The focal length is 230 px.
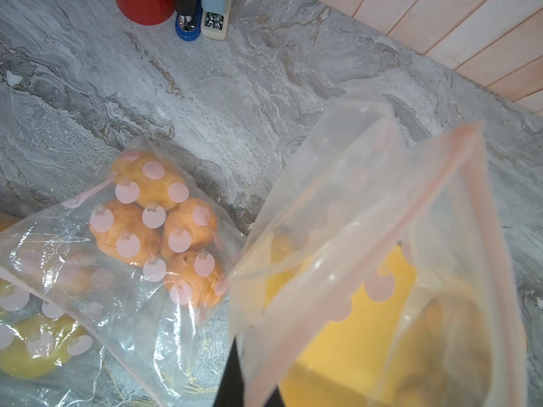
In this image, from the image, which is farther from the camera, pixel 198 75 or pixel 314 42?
pixel 314 42

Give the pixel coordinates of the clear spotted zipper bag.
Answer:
[368,219]

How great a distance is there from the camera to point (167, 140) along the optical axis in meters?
0.323

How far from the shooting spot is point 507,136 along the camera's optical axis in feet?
1.533

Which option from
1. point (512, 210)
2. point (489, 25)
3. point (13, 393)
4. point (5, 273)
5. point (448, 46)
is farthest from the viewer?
point (512, 210)

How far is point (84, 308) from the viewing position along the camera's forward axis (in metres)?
0.241

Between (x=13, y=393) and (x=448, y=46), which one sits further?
(x=448, y=46)

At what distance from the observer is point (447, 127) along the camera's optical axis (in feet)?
1.434

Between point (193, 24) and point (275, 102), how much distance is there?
0.520 feet

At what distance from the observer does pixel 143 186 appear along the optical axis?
0.245 m

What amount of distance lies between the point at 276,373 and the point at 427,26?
1.683ft

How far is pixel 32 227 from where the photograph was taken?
0.218m

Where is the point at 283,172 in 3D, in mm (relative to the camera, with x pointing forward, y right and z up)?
(357, 16, 45)

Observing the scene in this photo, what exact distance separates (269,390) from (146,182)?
0.804ft

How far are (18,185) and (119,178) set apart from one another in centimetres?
17.6

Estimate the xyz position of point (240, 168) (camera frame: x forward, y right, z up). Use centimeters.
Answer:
(34.6, -5.0, 5.0)

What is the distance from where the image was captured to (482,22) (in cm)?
37.6

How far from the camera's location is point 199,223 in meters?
0.265
